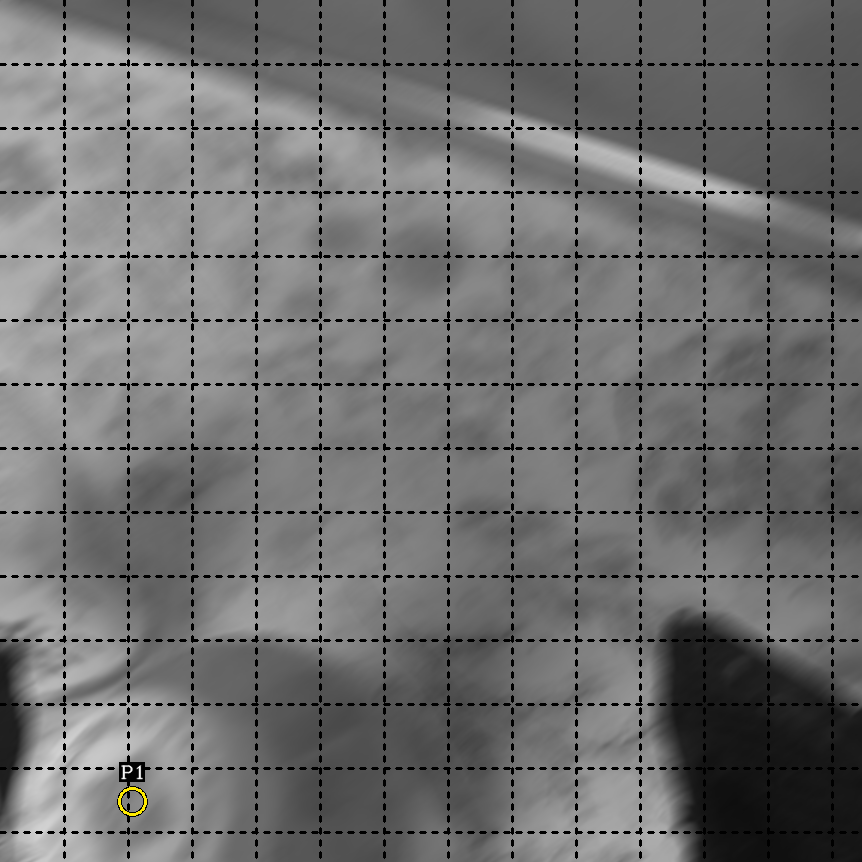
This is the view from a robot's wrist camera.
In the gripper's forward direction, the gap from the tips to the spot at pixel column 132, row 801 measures 0.7 cm.
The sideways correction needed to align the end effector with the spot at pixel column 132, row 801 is 2.7 cm left.
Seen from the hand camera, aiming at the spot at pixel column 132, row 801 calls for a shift down.
